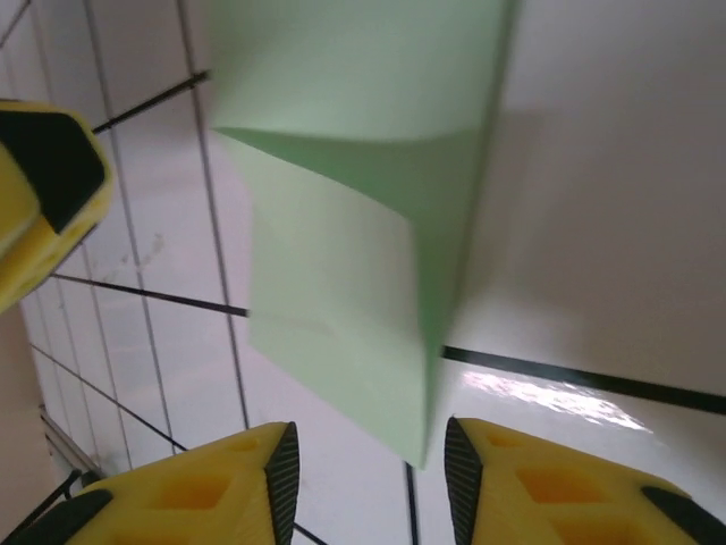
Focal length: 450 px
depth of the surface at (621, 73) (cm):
8.6
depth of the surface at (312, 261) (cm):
16.0
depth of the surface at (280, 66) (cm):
15.0
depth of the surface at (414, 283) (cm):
13.1
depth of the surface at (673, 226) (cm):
8.5
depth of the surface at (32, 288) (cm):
12.9
